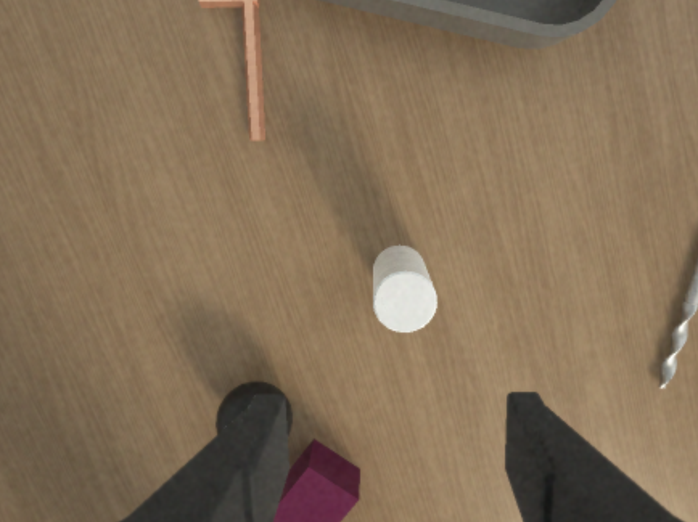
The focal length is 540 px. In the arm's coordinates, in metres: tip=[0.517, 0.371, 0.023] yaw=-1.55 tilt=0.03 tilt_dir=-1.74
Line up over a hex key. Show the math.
Hex key: at (251, 47)
Going straight down, the gripper lands at: (386, 295)
Offset right in the picture ≈ -0.062 m
Offset up in the picture ≈ 0.111 m
Picture right, in the arm's axes = (cos(yaw), sin(yaw)) = (cos(-1.55), sin(-1.55)) = (0.021, -1.000)
Picture up, in the arm's axes = (-sin(yaw), cos(yaw)) = (1.000, 0.021)
Move = offset right × picture right + offset up × picture up = -0.062 × (0.021, -1.000) + 0.111 × (1.000, 0.021) = (0.110, 0.064) m
Goal = tip + move = (0.517, 0.371) + (0.110, 0.064) = (0.627, 0.435) m
Length of the move = √(0.110² + 0.064²) = 0.127 m
Lined up before moving (within 0.02 m)? 0.127 ≥ 0.02, so no
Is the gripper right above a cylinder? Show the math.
Cylinder: at (402, 289)
Going straight down, the gripper lands at: (386, 295)
Offset right in the picture ≈ 0.007 m
Offset up in the picture ≈ 0.003 m
Picture right, in the arm's axes = (cos(yaw), sin(yaw)) = (cos(-1.55), sin(-1.55)) = (0.021, -1.000)
Picture up, in the arm's axes = (-sin(yaw), cos(yaw)) = (1.000, 0.021)
Move = offset right × picture right + offset up × picture up = 0.007 × (0.021, -1.000) + 0.003 × (1.000, 0.021) = (0.003, -0.007) m
Goal = tip + move = (0.517, 0.371) + (0.003, -0.007) = (0.520, 0.364) m
Length of the move = √(0.003² + (-0.007)²) = 0.008 m
Lined up (within 0.02 m)? 0.008 < 0.02, so yes
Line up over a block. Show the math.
Block: at (314, 500)
Going straight down, the gripper lands at: (386, 295)
Offset right in the picture ≈ -0.041 m
Offset up in the picture ≈ -0.122 m
Picture right, in the arm's axes = (cos(yaw), sin(yaw)) = (cos(-1.55), sin(-1.55)) = (0.021, -1.000)
Picture up, in the arm's axes = (-sin(yaw), cos(yaw)) = (1.000, 0.021)
Move = offset right × picture right + offset up × picture up = -0.041 × (0.021, -1.000) + (-0.122) × (1.000, 0.021) = (-0.123, 0.038) m
Goal = tip + move = (0.517, 0.371) + (-0.123, 0.038) = (0.394, 0.409) m
Length of the move = √((-0.123)² + 0.038²) = 0.129 m
Lined up before moving (within 0.02 m)? 0.129 ≥ 0.02, so no
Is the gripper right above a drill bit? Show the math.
Drill bit: at (690, 302)
Going straight down, the gripper lands at: (386, 295)
Offset right in the picture ≈ 0.164 m
Offset up in the picture ≈ -0.022 m
Picture right, in the arm's axes = (cos(yaw), sin(yaw)) = (cos(-1.55), sin(-1.55)) = (0.021, -1.000)
Picture up, in the arm's axes = (-sin(yaw), cos(yaw)) = (1.000, 0.021)
Move = offset right × picture right + offset up × picture up = 0.164 × (0.021, -1.000) + (-0.022) × (1.000, 0.021) = (-0.019, -0.164) m
Goal = tip + move = (0.517, 0.371) + (-0.019, -0.164) = (0.498, 0.207) m
Length of the move = √((-0.019)² + (-0.164)²) = 0.165 m
Lined up (within 0.02 m)? 0.165 ≥ 0.02, so no
